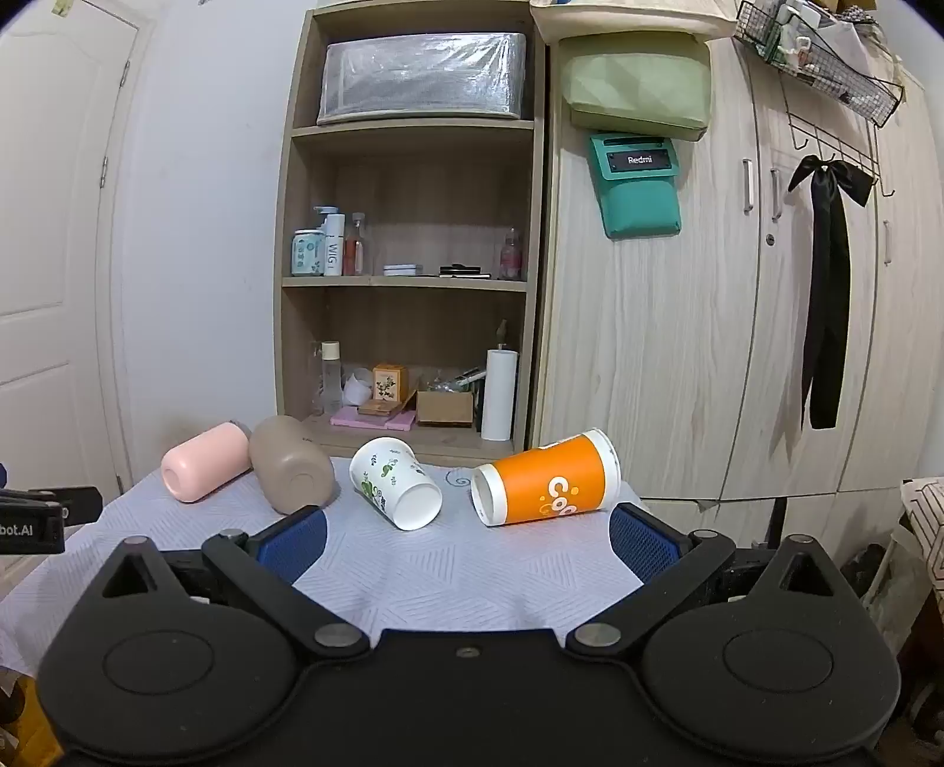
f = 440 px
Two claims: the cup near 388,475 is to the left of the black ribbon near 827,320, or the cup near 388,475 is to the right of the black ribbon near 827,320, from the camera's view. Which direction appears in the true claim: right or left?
Left.
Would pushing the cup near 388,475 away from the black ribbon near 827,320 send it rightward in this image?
No.
